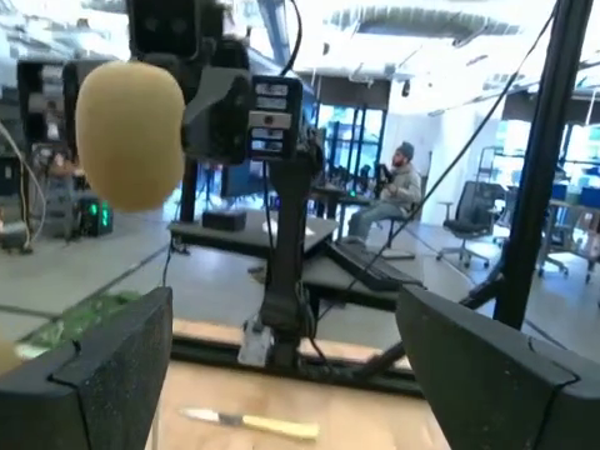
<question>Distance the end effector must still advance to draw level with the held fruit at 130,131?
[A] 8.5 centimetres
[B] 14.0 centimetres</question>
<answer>[A]</answer>
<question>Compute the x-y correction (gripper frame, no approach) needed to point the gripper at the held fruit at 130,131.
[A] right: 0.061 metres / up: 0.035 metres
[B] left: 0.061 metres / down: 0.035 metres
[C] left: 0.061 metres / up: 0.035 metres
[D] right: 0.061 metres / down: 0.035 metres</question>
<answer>[C]</answer>
